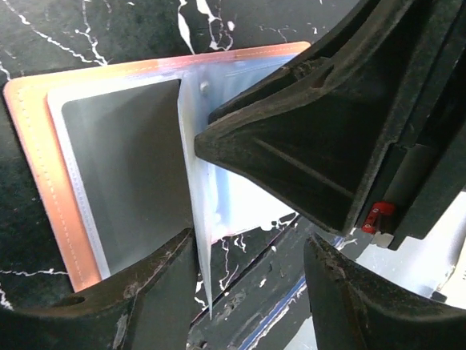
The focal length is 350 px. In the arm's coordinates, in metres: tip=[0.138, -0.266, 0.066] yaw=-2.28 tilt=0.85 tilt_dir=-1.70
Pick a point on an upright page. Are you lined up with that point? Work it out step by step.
Upright page: pixel (197, 197)
Spot straight below the gripper: (199, 204)
Offset right in the picture ~ -0.004 m
Offset up in the picture ~ 0.006 m
Picture right, in the arm's axes = (cos(yaw), sin(yaw)) = (cos(-2.28), sin(-2.28)) = (-0.651, -0.759)
Picture up, in the arm's axes = (-sin(yaw), cos(yaw)) = (0.759, -0.651)
Move = offset right * picture right + offset up * picture up = -0.004 * (-0.651, -0.759) + 0.006 * (0.759, -0.651) = (0.007, -0.001) m
Goal = tip + move = (0.138, -0.266) + (0.007, -0.001) = (0.145, -0.267) m
Distance to move = sqrt(0.007**2 + (-0.001)**2) = 0.007 m
Lined up (within 0.02 m)? 0.007 < 0.02, so yes
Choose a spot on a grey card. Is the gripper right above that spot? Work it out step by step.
Grey card: pixel (130, 164)
Spot straight below the gripper: (199, 204)
Offset right in the picture ~ -0.025 m
Offset up in the picture ~ 0.023 m
Picture right, in the arm's axes = (cos(yaw), sin(yaw)) = (cos(-2.28), sin(-2.28)) = (-0.651, -0.759)
Picture up, in the arm's axes = (-sin(yaw), cos(yaw)) = (0.759, -0.651)
Move = offset right * picture right + offset up * picture up = -0.025 * (-0.651, -0.759) + 0.023 * (0.759, -0.651) = (0.034, 0.004) m
Goal = tip + move = (0.138, -0.266) + (0.034, 0.004) = (0.172, -0.262) m
Distance to move = sqrt(0.034**2 + 0.004**2) = 0.034 m
Lined up (within 0.02 m)? 0.034 >= 0.02, so no
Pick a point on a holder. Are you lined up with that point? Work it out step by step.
Holder: pixel (42, 164)
Spot straight below the gripper: (199, 204)
Offset right in the picture ~ -0.061 m
Offset up in the picture ~ 0.034 m
Picture right, in the arm's axes = (cos(yaw), sin(yaw)) = (cos(-2.28), sin(-2.28)) = (-0.651, -0.759)
Picture up, in the arm's axes = (-sin(yaw), cos(yaw)) = (0.759, -0.651)
Move = offset right * picture right + offset up * picture up = -0.061 * (-0.651, -0.759) + 0.034 * (0.759, -0.651) = (0.066, 0.024) m
Goal = tip + move = (0.138, -0.266) + (0.066, 0.024) = (0.204, -0.242) m
Distance to move = sqrt(0.066**2 + 0.024**2) = 0.070 m
Lined up (within 0.02 m)? 0.070 >= 0.02, so no
